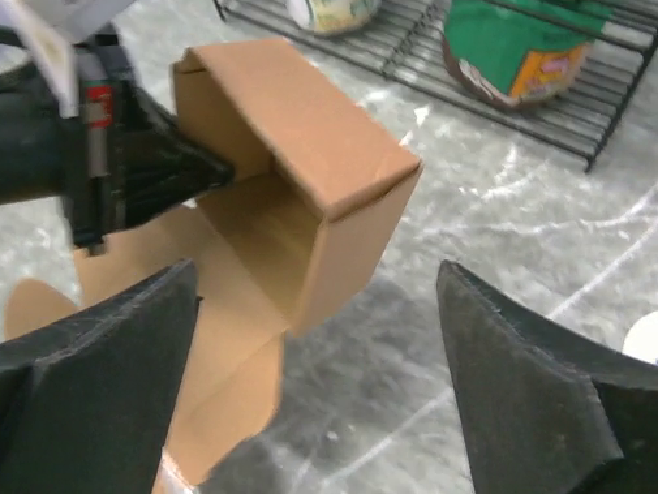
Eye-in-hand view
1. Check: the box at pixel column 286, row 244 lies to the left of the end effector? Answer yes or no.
yes
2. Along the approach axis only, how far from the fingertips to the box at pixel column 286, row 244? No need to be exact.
approx. 11 cm
